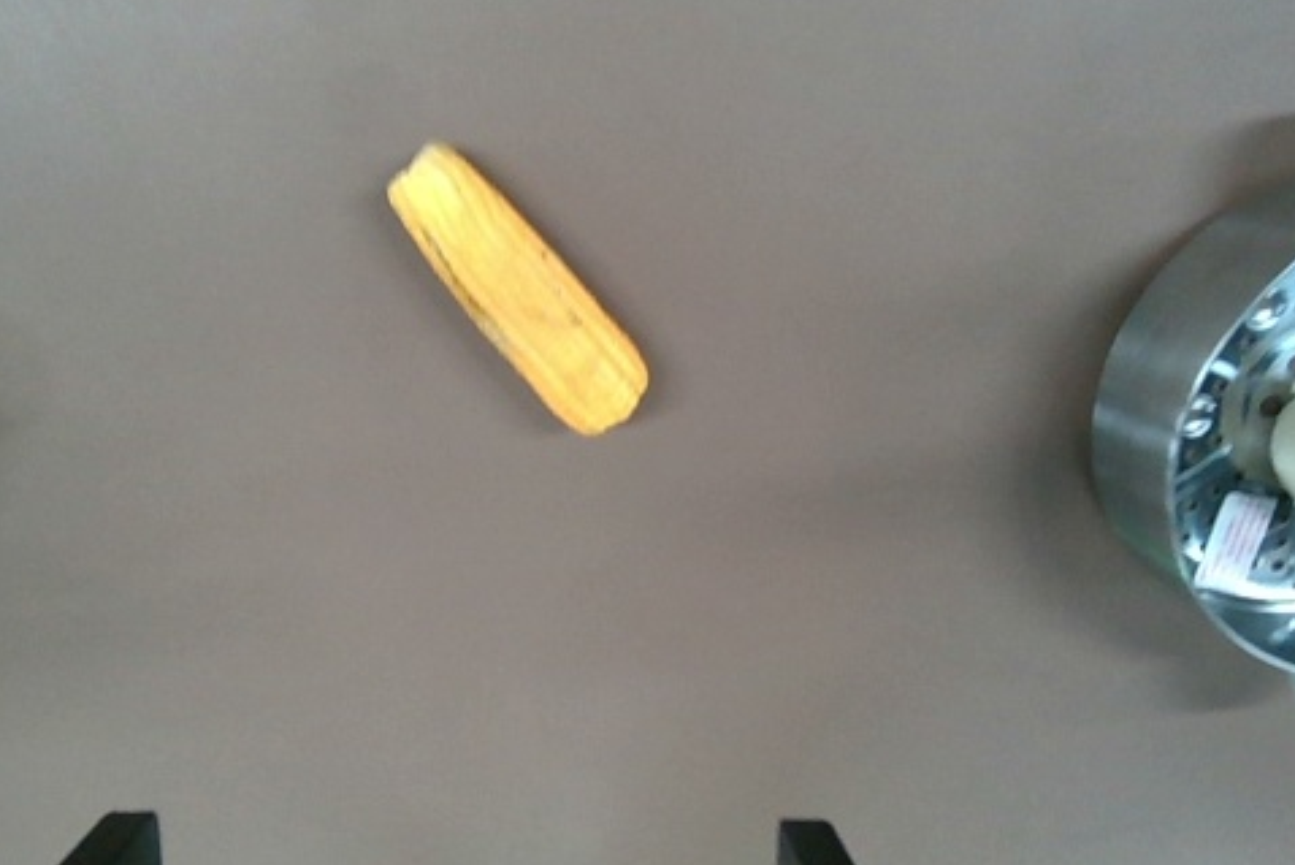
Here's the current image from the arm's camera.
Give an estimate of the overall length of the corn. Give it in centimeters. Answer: About 15.2 cm.
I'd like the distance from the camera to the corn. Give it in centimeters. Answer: About 47.9 cm.
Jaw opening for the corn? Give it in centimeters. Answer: About 4.7 cm.
